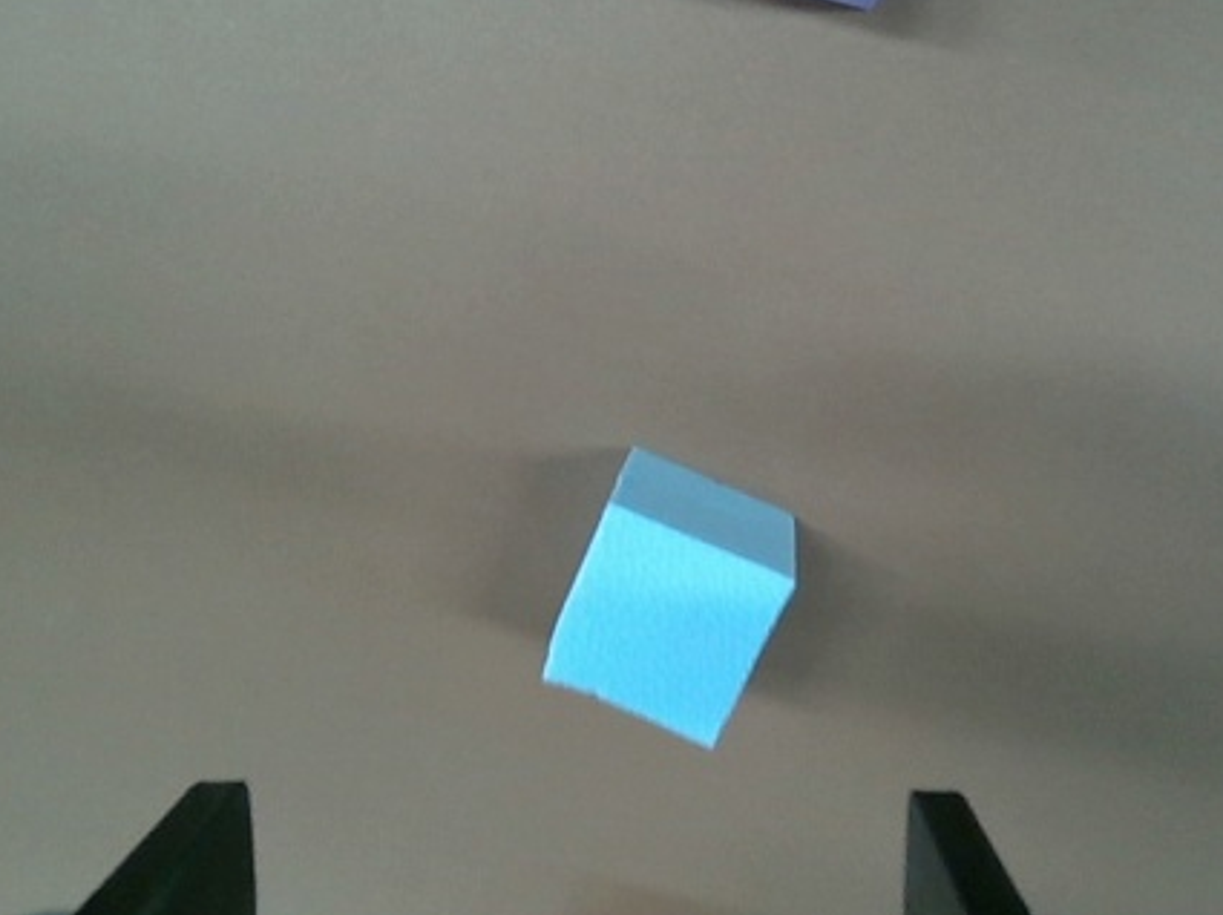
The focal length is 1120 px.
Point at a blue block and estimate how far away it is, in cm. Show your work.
Location: (686, 579)
Endpoints: (585, 561), (765, 638)
Size in pixels = √((765 - 585)² + (638 - 561)²) = 196 px
Actual size ≈ 5.8 cm
Depth = focal length · actual size / size in pixels = 1120 · 5.8 / 196 = 33.1 cm
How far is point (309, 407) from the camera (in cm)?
39.0
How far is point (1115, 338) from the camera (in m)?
0.36
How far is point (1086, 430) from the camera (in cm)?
36.7
